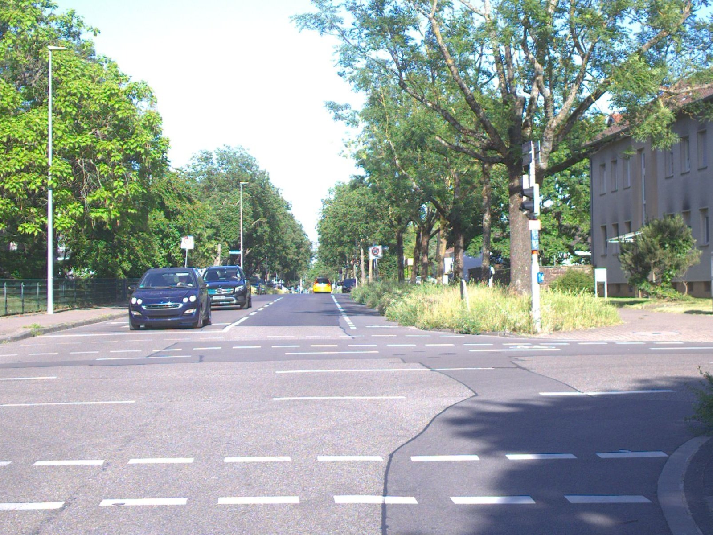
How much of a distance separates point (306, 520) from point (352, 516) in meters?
0.27

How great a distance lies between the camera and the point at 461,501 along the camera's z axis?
9.61 m

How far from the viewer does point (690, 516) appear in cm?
908

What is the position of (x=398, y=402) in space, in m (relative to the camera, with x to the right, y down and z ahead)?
(0.45, 1.43, 16.25)

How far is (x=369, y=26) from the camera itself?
37.7m

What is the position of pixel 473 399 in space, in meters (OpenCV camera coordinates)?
(1.27, 1.42, 16.58)

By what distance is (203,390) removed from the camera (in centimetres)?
1773

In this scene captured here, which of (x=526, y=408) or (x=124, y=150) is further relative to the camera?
(x=124, y=150)

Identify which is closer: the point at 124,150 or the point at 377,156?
the point at 124,150

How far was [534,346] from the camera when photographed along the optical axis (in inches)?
1025

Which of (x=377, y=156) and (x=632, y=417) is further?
(x=377, y=156)

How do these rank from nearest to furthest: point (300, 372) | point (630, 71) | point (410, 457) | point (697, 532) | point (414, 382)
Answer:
1. point (697, 532)
2. point (410, 457)
3. point (414, 382)
4. point (300, 372)
5. point (630, 71)

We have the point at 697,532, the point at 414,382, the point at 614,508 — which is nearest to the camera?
the point at 697,532

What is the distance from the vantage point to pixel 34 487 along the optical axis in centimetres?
1019

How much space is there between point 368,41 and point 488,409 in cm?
2273

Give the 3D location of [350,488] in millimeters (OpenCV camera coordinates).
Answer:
(-44, 1439, 10008)

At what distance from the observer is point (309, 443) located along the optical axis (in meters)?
12.4

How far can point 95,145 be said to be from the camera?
52485mm

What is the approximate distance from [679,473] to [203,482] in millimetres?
3319

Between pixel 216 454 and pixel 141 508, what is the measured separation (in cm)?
252

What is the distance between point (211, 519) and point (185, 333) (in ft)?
76.0

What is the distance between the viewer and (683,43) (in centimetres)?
3891

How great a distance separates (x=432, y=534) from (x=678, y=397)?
27.6 feet
